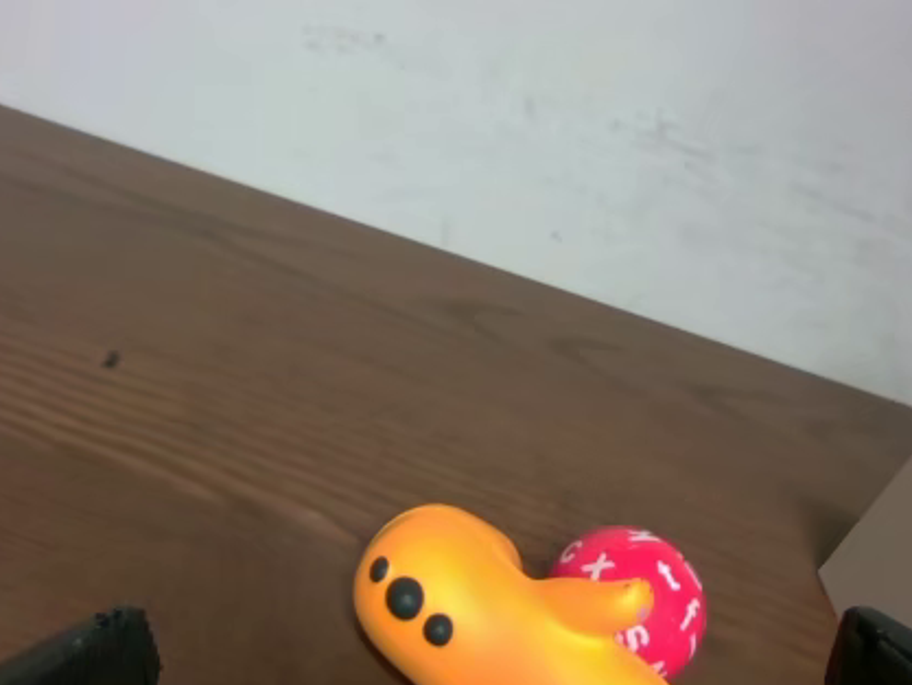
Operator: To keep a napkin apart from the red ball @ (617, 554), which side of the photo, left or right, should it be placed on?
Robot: left
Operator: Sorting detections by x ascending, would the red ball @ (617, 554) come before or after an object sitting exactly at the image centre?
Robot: after
